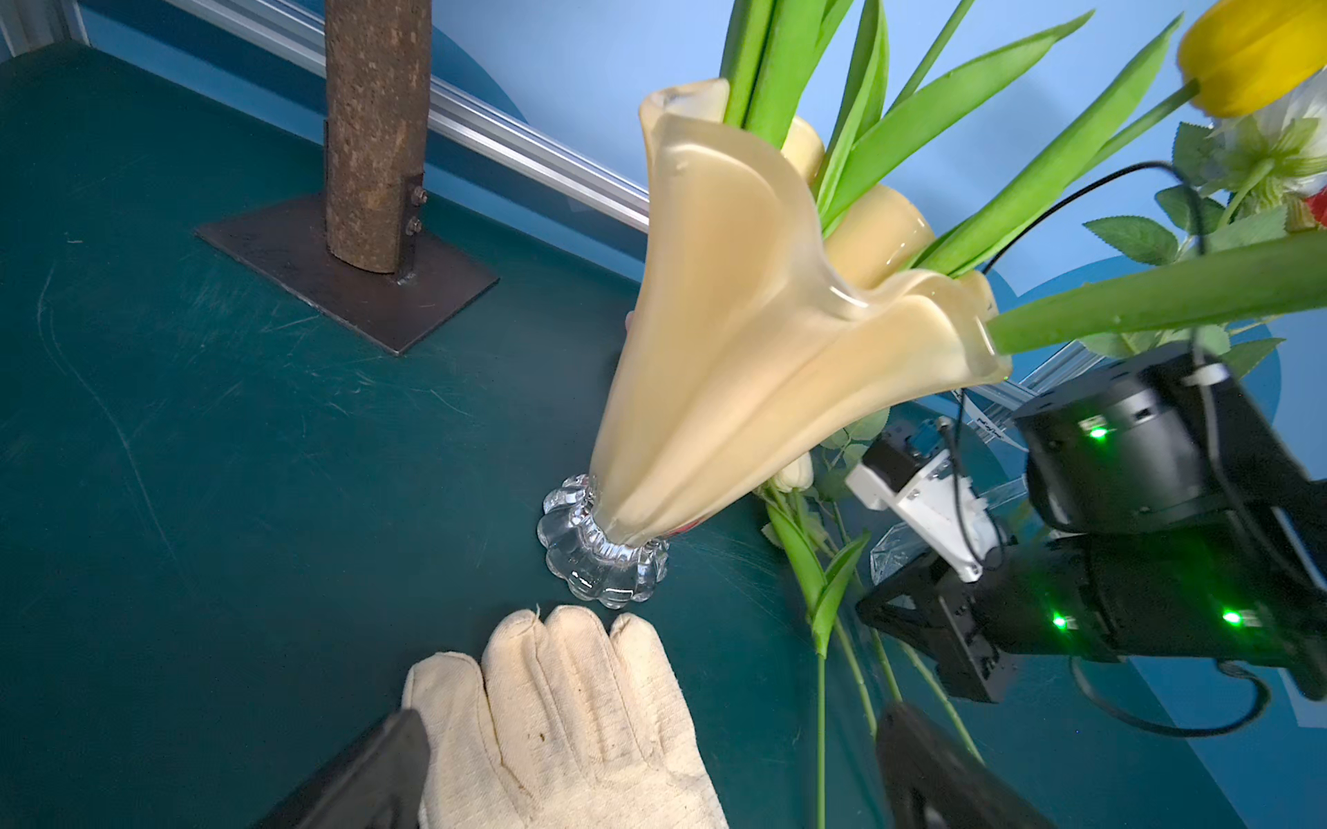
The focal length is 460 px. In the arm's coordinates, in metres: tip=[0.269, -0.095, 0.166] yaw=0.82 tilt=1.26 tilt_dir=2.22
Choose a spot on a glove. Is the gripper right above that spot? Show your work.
Glove: pixel (560, 717)
Where the gripper would land: (495, 806)
Offset right in the picture ≈ 0.022 m
Offset up in the picture ≈ 0.033 m
Picture right, in the arm's axes = (cos(yaw), sin(yaw)) = (cos(0.82), sin(0.82)) = (0.682, 0.731)
Picture up, in the arm's axes = (-sin(yaw), cos(yaw)) = (-0.731, 0.682)
Move = offset right × picture right + offset up × picture up = 0.022 × (0.682, 0.731) + 0.033 × (-0.731, 0.682) = (-0.009, 0.039) m
Goal = tip + move = (0.269, -0.095) + (-0.009, 0.039) = (0.260, -0.056) m
Length of the move = √((-0.009)² + 0.039²) = 0.040 m
Lined up (within 0.02 m)? 0.040 ≥ 0.02, so no
